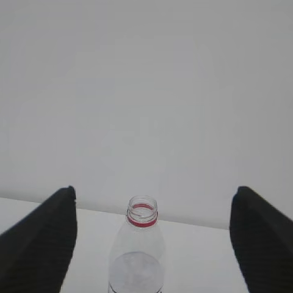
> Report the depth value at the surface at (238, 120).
Around 51 centimeters.
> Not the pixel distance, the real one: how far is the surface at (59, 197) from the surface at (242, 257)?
7 centimeters
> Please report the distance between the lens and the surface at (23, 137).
The surface at (23, 137) sits about 59 centimeters away.
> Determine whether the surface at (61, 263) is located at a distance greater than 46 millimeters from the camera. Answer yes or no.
yes
